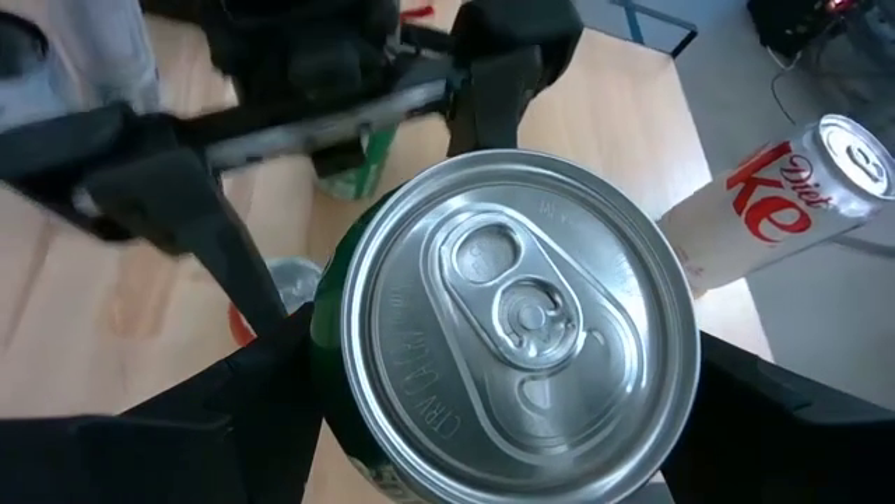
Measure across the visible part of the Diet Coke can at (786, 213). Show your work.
True span ≈ 6.1 cm
Edges: (757, 153), (804, 248)
Apparent span = √((804 − 757)² + (248 − 153)²) = 106 px
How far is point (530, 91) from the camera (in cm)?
16.3
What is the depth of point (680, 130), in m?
0.413
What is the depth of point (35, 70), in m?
0.235
